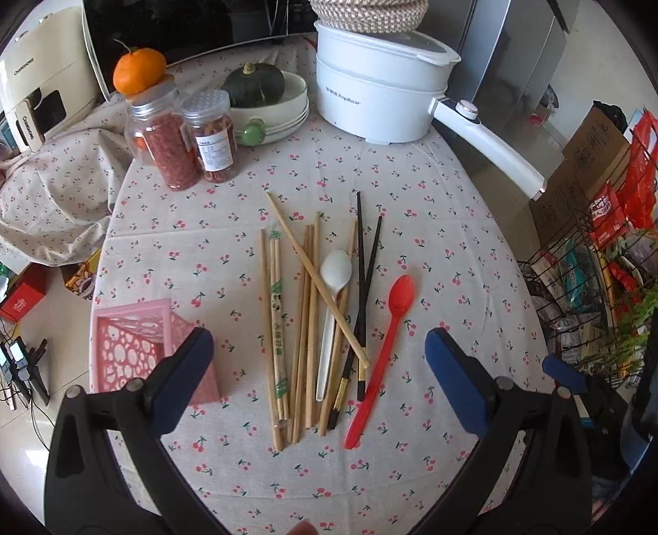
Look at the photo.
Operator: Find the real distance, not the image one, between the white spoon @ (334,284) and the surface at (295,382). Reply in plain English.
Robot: The direct distance between the white spoon @ (334,284) and the surface at (295,382) works out to 103 mm.
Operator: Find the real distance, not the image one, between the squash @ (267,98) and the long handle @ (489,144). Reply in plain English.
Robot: The direct distance between the squash @ (267,98) and the long handle @ (489,144) works out to 322 mm.
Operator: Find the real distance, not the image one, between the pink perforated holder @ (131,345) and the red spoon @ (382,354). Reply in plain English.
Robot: The direct distance between the pink perforated holder @ (131,345) and the red spoon @ (382,354) works out to 233 mm.
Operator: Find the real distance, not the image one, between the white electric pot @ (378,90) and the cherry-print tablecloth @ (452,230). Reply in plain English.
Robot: The direct distance between the white electric pot @ (378,90) and the cherry-print tablecloth @ (452,230) works out to 217 mm.
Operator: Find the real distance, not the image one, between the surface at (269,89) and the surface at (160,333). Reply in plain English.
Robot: The direct distance between the surface at (269,89) and the surface at (160,333) works out to 338 mm.
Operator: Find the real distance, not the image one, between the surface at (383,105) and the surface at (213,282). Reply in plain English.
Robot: The direct distance between the surface at (383,105) and the surface at (213,282) works out to 321 mm.
